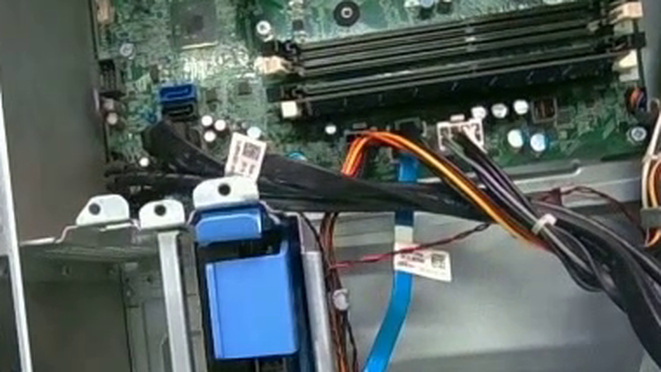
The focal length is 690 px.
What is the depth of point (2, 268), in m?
0.182
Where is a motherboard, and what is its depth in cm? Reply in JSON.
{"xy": [300, 4], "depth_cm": 32.2}
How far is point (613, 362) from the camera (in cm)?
32.2
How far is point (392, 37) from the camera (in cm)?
31.1
